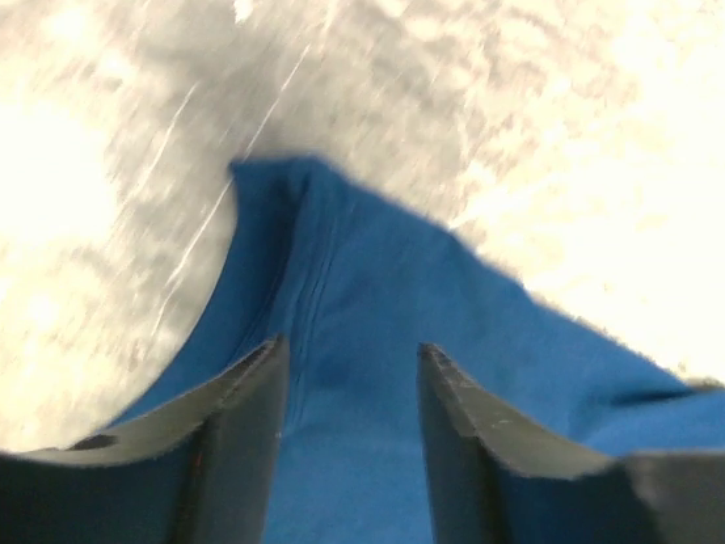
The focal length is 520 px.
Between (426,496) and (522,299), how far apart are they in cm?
11.5

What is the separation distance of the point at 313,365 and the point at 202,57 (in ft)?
0.380

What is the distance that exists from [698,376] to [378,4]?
11.03 inches

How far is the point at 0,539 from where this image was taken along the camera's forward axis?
0.041m

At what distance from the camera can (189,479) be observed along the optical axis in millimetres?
71

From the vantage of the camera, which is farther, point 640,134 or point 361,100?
point 640,134

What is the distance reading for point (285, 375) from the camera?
14.4 centimetres

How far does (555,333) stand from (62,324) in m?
0.203

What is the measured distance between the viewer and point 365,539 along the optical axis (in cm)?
25.7

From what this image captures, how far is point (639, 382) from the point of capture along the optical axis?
0.274 metres

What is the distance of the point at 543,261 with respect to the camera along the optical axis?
224 mm

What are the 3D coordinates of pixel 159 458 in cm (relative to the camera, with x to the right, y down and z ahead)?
(-2.6, 2.4, 6.4)

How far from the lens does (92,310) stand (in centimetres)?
17.3

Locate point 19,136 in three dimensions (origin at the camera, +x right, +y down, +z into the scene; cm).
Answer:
(-9.7, -3.8, 14.6)

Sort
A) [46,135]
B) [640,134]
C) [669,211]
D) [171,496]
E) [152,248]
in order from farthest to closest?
[669,211]
[640,134]
[152,248]
[46,135]
[171,496]

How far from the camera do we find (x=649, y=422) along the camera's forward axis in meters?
0.289

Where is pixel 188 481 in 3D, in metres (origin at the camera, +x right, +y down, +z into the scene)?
(-0.024, 0.029, 0.071)

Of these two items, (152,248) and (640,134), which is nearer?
(152,248)

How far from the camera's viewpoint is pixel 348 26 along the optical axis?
160 mm

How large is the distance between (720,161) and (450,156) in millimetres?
138

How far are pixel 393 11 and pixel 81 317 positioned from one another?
0.143 metres

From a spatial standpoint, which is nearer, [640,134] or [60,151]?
[60,151]

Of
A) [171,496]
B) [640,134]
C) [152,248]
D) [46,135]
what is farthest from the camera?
[640,134]
